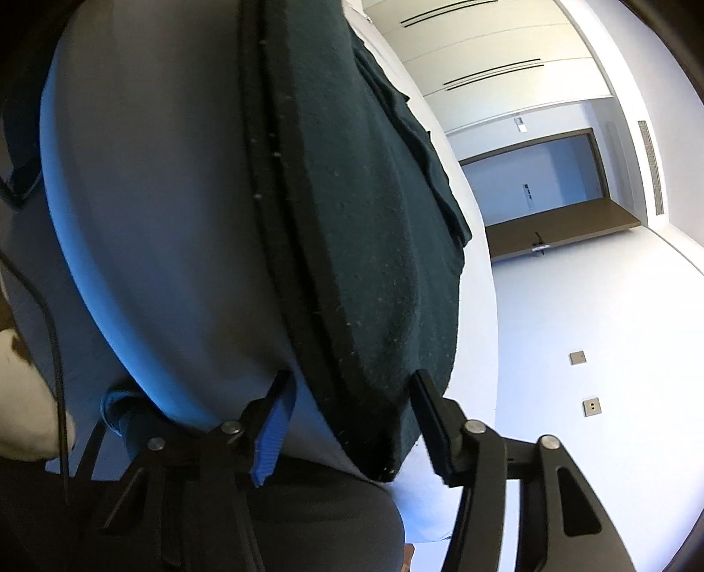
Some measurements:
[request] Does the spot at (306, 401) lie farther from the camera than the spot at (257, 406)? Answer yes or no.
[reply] Yes
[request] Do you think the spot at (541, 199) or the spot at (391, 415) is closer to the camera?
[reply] That would be the spot at (391, 415).
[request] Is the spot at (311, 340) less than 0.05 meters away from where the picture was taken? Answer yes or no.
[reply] No
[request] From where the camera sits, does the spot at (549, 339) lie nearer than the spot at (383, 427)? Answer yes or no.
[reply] No
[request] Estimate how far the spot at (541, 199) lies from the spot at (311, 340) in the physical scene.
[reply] approx 4.152 meters
